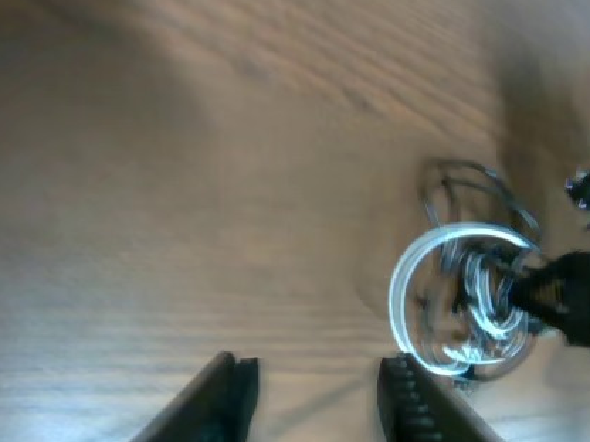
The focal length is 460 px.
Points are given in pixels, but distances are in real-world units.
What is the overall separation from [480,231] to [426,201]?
0.065 meters

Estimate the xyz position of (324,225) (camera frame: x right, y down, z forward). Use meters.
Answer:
(0.019, 0.003, 0.295)

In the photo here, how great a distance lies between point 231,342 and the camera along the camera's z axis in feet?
0.844

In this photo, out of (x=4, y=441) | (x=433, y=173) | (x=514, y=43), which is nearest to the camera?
(x=4, y=441)

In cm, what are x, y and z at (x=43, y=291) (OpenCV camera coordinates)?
(-11.0, 3.1, 20.8)

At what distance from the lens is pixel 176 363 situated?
240 millimetres

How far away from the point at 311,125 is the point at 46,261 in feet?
0.544

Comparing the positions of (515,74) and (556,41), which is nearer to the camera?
(515,74)

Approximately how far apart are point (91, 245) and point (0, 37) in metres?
0.097

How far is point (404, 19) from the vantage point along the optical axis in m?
0.342

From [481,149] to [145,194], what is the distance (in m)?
0.290

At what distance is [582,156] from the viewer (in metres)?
0.499

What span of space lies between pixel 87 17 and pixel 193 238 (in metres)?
0.118

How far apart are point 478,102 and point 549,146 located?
12.6 centimetres

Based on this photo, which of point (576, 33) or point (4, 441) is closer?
point (4, 441)

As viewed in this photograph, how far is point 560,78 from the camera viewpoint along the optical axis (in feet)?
1.563

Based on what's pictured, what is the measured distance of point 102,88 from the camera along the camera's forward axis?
8.80 inches

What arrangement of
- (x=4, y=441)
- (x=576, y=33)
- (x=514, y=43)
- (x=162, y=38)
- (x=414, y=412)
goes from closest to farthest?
(x=414, y=412)
(x=4, y=441)
(x=162, y=38)
(x=514, y=43)
(x=576, y=33)

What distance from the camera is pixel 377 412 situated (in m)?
0.317

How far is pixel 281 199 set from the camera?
277mm

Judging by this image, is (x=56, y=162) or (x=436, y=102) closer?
(x=56, y=162)

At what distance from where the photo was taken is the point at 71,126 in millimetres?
216

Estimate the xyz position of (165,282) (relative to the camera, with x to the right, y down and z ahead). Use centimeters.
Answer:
(-6.5, 3.1, 23.8)
